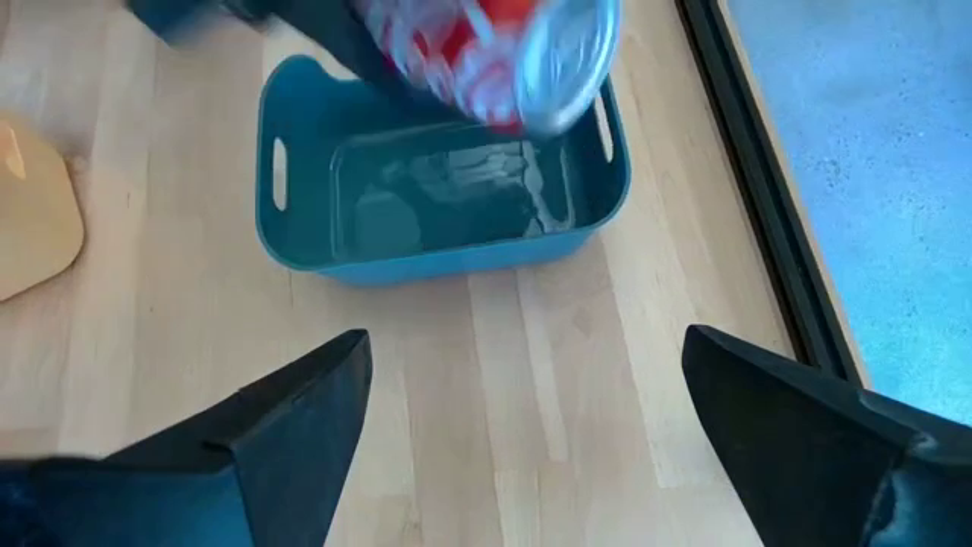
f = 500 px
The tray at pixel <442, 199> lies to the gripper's left.
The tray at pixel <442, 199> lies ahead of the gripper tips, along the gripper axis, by 0.25 metres.
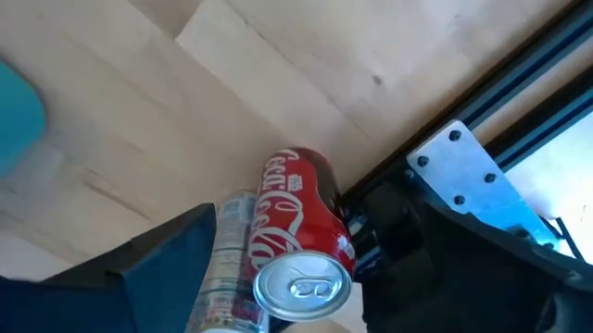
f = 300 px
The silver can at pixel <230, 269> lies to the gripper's left.
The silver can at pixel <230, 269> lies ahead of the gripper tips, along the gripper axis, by 0.07 metres.
